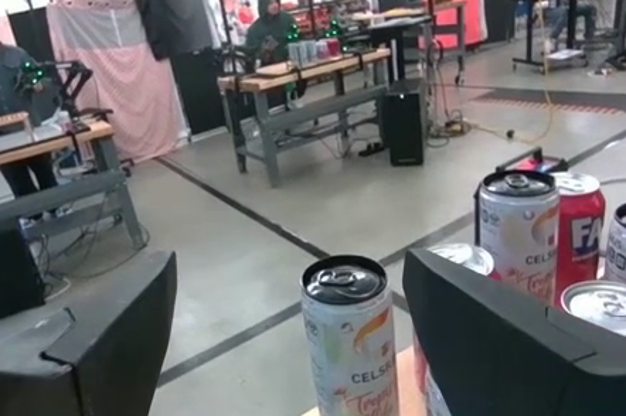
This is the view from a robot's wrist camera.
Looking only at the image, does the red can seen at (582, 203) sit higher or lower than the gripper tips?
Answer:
higher
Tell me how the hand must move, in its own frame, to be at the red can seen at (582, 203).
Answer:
right 0.281m; down 0.091m; forward 0.280m
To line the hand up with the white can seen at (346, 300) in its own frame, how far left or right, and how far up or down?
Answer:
right 0.044m; down 0.098m
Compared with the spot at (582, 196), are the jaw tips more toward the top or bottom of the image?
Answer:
bottom
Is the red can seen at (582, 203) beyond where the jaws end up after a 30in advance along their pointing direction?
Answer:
nope
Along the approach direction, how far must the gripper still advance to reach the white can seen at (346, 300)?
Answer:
0.138m
